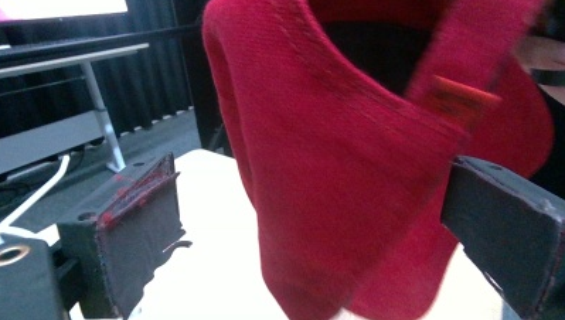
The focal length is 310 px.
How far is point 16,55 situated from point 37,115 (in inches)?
41.40

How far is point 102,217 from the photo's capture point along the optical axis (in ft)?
0.204

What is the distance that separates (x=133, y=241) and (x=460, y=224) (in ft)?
0.286

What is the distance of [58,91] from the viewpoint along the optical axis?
178.9cm

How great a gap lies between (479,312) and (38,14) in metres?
1.793

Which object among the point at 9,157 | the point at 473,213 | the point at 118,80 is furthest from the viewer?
the point at 118,80

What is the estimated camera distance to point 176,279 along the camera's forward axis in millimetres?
385

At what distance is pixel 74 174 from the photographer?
1.834m

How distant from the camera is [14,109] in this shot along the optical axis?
1663mm

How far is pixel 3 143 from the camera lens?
137.9cm

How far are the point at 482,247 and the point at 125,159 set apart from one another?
2.167 meters

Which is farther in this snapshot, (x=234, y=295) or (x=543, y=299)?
(x=234, y=295)

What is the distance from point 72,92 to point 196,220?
1.839 metres

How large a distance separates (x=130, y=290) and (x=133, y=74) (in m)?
2.457

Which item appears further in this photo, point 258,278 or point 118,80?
point 118,80

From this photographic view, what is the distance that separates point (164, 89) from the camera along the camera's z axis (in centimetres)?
244.6

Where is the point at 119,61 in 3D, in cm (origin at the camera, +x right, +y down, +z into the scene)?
(-111.9, -67.6, 209.7)

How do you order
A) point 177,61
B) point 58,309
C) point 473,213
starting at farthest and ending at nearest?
point 177,61
point 473,213
point 58,309

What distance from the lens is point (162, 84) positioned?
2.408 m

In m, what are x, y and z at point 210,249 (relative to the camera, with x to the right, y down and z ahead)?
(-0.101, 0.125, 0.428)

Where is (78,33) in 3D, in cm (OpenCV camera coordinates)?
(-114.1, -70.9, 170.2)

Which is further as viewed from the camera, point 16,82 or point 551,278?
point 16,82

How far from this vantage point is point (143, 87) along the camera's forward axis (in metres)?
2.298
